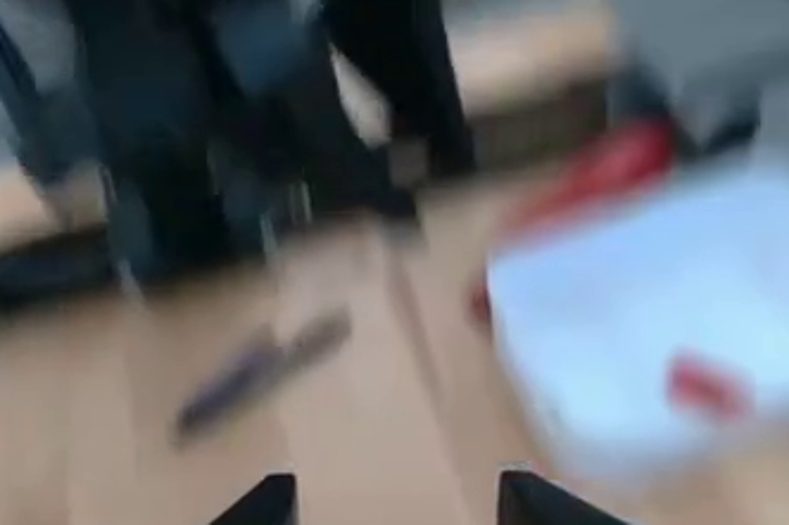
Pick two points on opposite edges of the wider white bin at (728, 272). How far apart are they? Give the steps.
True span ≈ 15.0 cm
Edge pixels: (658, 191), (752, 430)
Apparent span = √((752 − 658)² + (430 − 191)²) = 257 px
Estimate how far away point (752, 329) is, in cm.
48.5
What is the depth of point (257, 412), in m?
0.510
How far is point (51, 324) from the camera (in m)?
0.584
